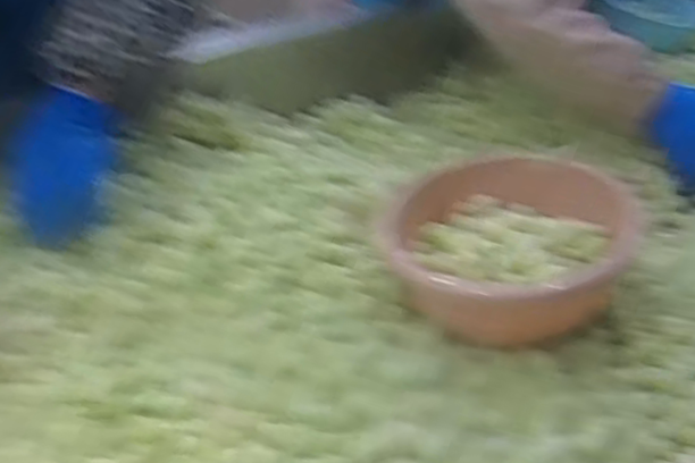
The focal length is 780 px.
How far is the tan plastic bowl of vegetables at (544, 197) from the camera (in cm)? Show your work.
Edges: (374, 234), (644, 234)
True span: about 26.5 cm
Apparent span = 644 - 374 = 270 px
Depth = focal length * true span / apparent span = 780 * 26.5 / 270 = 76.6 cm
